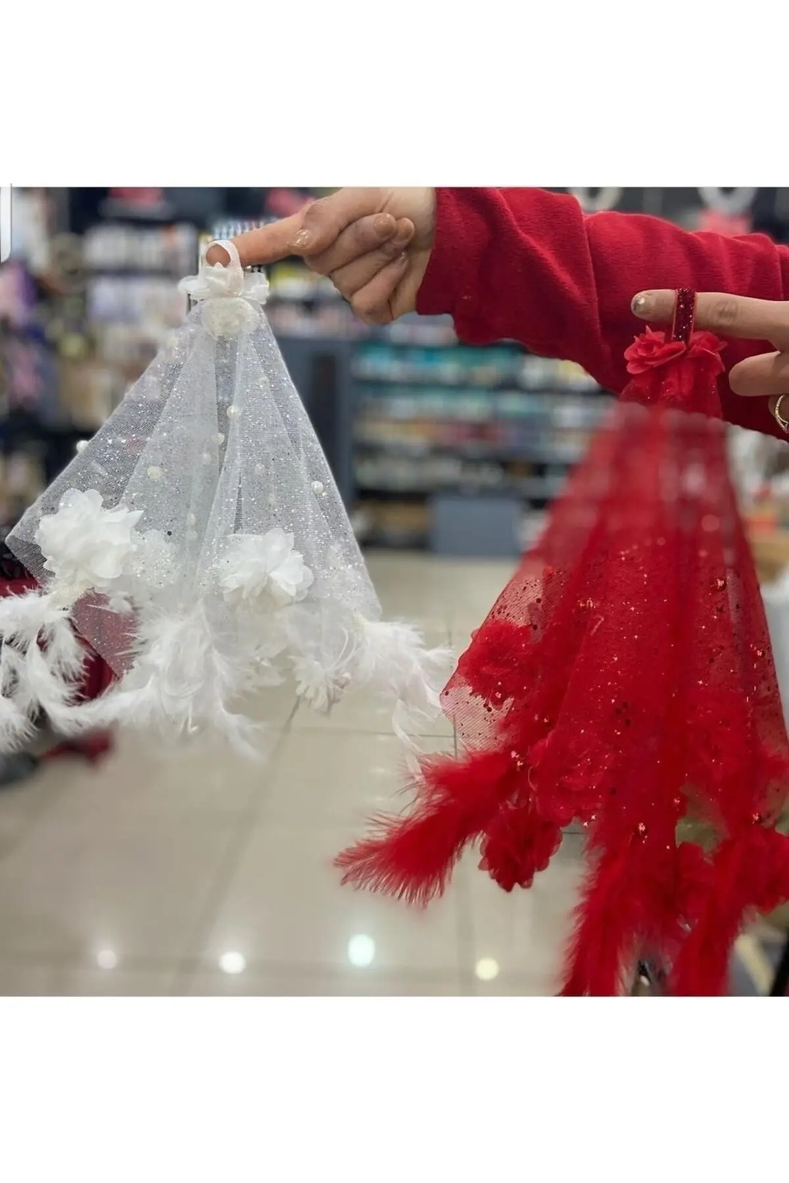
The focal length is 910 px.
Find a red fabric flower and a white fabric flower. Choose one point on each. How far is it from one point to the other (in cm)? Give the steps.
Red fabric flower: at (669, 350), depth ≈ 46.5 cm
White fabric flower: at (87, 541), depth ≈ 49.0 cm
Difference across the image ≈ 32.1 cm
Depth difference = 49.0 - 46.5 = 2.5 cm
Distance = √(difference across the image² + depth difference²) = √(32.1² + 2.5²) = 32.2 cm
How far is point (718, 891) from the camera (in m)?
0.472
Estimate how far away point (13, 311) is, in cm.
66.1
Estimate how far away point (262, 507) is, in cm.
50.8
